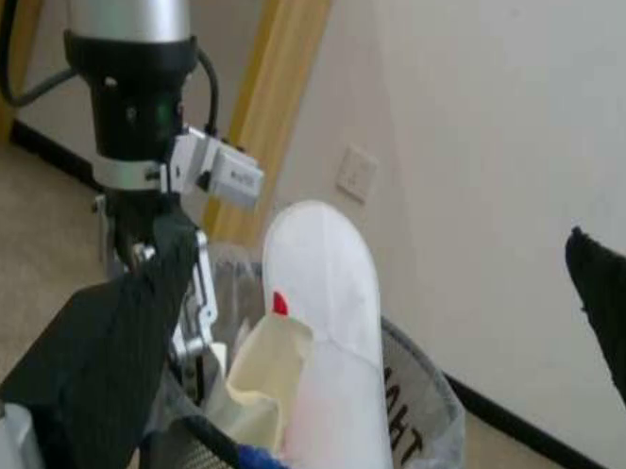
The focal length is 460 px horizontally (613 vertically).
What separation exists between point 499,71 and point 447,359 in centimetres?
59.0

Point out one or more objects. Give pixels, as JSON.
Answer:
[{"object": "bin", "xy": [401, 443]}, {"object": "slipper", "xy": [325, 340]}]

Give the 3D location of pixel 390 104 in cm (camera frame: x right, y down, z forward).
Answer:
(20.6, -25.5, 121.0)

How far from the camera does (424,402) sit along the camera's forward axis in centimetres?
37.7

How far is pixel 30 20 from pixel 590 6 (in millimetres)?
1451

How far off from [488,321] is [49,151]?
1276 mm

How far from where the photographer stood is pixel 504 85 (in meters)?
1.162

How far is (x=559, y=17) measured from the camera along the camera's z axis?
112.1 cm

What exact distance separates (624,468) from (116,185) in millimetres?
1437

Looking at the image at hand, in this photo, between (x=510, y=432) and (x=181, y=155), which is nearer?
(x=181, y=155)

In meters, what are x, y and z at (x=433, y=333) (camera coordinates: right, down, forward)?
(0.335, 0.207, 1.242)

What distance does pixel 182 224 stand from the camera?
27.8 centimetres

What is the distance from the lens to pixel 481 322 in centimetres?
122.2

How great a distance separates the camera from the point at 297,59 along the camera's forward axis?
998 millimetres

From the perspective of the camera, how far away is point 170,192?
269 mm

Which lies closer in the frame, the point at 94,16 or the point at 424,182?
the point at 94,16

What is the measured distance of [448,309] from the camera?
1.232m
